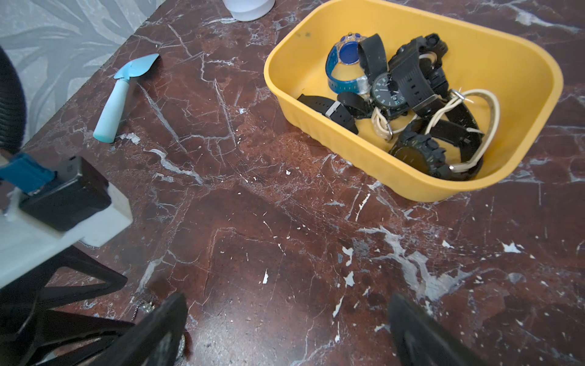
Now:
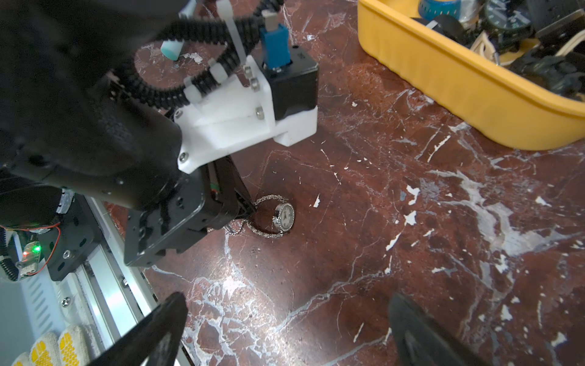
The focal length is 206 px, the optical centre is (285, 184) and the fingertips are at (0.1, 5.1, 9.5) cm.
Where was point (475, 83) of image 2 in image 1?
[372, 158]
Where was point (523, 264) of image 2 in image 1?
[443, 307]
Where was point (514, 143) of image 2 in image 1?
[415, 200]
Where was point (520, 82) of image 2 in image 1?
[400, 164]
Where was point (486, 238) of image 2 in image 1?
[412, 287]
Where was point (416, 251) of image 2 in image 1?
[358, 312]
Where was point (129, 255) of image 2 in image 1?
out of view
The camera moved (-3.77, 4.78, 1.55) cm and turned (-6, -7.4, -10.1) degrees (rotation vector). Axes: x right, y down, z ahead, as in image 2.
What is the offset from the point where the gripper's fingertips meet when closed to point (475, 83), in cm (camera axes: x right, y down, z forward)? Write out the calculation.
Same point in image 1: (372, 158)
Lens distortion: small
Corrected for the turn = (372, 158) rotated by (6, 7.4, 10.1) degrees = (413, 153)
Parallax in y = 153 − 83 = 70 px
Pixels from centre = 153 − 184 = -31 px
Depth = (focal length × move down − pixels from centre × move ahead) / parallax = (206 × 4.78 − (-31) × 1.55) / 70 = (984.68 − (-48.05)) / 70 = 1032.73 / 70 = 14.8 cm
Right of the camera ≈ 13.7 cm
Down from the camera ≈ -6.8 cm
Offset = (right, down, depth) − fingertips = (13.7, -6.8, 14.8) − (0.1, 5.1, 9.5) = (13.6, -11.9, 5.3) cm
Would the fingertips close on that exact spot? no
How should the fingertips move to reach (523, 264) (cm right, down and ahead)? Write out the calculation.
Same point in image 1: (443, 307)
Lens distortion: small
Corrected for the turn = (443, 307) rotated by (6, 7.4, 10.1) degrees = (453, 319)
Parallax in x = 453 − 523 = -70 px
Pixels from centre = 453 − 285 = 168 px
Depth = (focal length × move right − pixels from centre × move ahead) / parallax = (206 × (-3.77) − 168 × 1.55) / (-70) = (-776.62 − 260.4) / (-70) = -1037.02 / (-70) = 14.8 cm
Right of the camera ≈ 17.2 cm
Down from the camera ≈ 5.4 cm
Offset = (right, down, depth) − fingertips = (17.2, 5.4, 14.8) − (0.1, 5.1, 9.5) = (17.1, 0.3, 5.3) cm
Would the fingertips close on that exact spot? no
